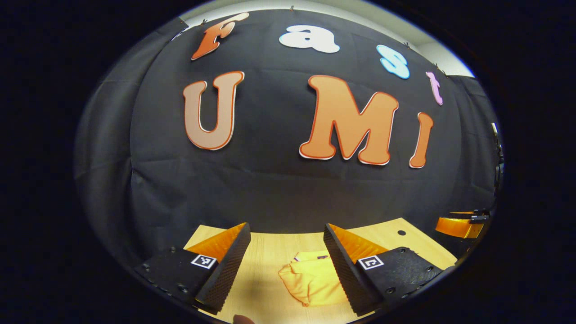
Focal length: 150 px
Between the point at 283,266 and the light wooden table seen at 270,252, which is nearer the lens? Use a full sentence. In this photo, of the light wooden table seen at 270,252 and the point at 283,266, the one closer to the camera is the point at 283,266.
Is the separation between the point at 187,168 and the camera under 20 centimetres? No
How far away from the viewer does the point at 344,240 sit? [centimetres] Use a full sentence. Seen from the camera, the point at 344,240 lies at a depth of 10.4 centimetres.
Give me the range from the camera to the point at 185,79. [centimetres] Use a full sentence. The distance between the lens and the point at 185,79 is 36.1 centimetres.
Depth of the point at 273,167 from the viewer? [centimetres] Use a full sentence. Along the camera's viewing axis, the point at 273,167 is 48.8 centimetres out.
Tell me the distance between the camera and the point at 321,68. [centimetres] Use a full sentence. The distance between the lens and the point at 321,68 is 37.5 centimetres.
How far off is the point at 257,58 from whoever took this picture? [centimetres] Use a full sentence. The depth of the point at 257,58 is 36.0 centimetres.
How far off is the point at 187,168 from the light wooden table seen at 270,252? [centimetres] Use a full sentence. The distance separating the light wooden table seen at 270,252 and the point at 187,168 is roughly 48.3 centimetres.
